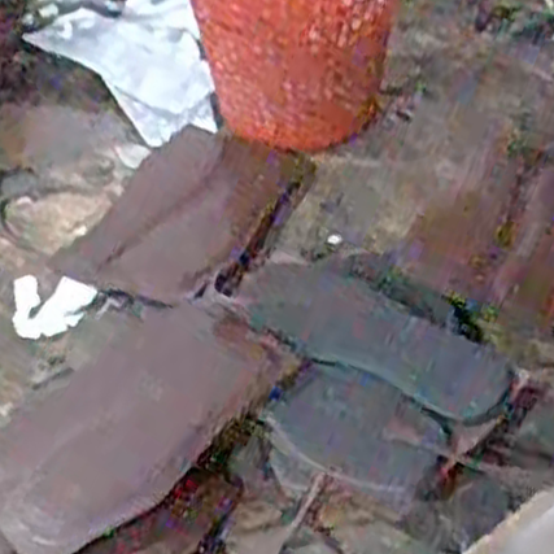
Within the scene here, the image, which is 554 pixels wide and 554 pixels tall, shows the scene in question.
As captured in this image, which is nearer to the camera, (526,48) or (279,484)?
(279,484)

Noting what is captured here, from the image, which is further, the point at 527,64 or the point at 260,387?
the point at 527,64

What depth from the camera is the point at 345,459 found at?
2.396 feet

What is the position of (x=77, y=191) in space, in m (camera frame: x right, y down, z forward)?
(-0.210, -0.090, 1.041)

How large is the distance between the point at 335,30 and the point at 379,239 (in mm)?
214

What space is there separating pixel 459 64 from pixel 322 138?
281 millimetres

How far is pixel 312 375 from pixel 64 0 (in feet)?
2.64

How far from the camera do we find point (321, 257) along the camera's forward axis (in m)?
0.89

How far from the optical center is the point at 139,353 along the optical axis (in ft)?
2.78

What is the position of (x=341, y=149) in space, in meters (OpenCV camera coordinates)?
(0.070, -0.137, 1.081)

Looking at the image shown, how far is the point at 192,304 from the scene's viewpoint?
87.1cm

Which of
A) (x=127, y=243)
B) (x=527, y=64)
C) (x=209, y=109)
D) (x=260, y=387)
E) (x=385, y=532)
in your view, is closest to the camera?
(x=385, y=532)

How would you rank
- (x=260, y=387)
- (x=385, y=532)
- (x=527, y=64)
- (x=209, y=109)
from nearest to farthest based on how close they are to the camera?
(x=385, y=532)
(x=260, y=387)
(x=209, y=109)
(x=527, y=64)

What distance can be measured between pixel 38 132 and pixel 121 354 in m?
0.36

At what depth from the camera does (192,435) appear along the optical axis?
0.79m

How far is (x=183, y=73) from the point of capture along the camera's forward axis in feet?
3.93

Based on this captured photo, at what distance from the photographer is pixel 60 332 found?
891 mm

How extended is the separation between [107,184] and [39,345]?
8.87 inches

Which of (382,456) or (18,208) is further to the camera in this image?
(18,208)

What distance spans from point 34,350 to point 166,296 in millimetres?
128

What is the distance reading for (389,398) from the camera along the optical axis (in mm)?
748

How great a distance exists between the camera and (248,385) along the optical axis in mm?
780

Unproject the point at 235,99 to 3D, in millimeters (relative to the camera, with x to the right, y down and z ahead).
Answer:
(-46, -194, 1092)
